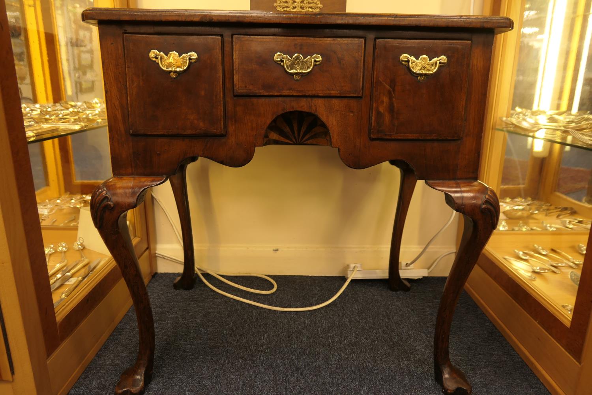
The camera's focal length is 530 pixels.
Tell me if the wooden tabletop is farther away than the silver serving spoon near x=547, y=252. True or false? false
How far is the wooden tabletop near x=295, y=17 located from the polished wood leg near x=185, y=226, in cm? 60.3 centimetres
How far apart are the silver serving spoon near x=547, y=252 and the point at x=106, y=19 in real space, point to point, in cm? 98.4 centimetres
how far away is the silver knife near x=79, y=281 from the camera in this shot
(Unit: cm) 105.1 centimetres
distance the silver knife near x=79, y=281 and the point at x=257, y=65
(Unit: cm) 56.4 centimetres
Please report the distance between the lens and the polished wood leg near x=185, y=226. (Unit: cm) 124.8 centimetres
